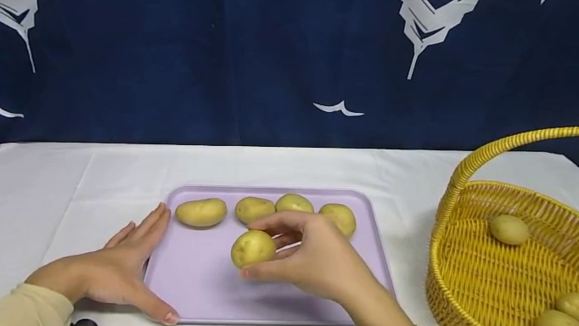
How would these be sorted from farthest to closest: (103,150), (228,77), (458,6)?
(103,150), (228,77), (458,6)

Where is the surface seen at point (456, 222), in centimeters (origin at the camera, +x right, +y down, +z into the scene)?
(23.5, 9.0, 59.9)

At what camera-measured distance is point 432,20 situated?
20.68 inches

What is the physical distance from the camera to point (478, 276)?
54.6 centimetres

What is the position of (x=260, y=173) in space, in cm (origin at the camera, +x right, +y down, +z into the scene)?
(-4.8, 1.8, 66.2)

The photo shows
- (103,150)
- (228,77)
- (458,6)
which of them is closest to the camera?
(458,6)

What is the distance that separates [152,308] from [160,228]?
117 millimetres

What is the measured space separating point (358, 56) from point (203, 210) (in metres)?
0.330

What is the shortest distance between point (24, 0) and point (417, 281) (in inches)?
25.43

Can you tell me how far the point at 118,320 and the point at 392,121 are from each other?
1.667 feet

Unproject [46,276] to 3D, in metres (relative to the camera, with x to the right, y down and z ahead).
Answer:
(-0.237, 0.122, 0.400)

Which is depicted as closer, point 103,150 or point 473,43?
point 473,43

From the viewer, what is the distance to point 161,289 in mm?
496

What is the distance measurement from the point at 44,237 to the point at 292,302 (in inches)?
13.51

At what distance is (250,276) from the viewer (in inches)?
16.65

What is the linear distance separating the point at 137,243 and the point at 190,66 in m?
0.275

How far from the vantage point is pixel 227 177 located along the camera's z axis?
2.137ft

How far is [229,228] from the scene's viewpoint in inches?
22.77

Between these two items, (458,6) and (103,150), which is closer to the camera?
(458,6)

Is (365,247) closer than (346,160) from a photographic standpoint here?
Yes

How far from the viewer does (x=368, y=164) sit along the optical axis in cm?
70.1

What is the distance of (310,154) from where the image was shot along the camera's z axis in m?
0.712

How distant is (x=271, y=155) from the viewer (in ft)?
2.306
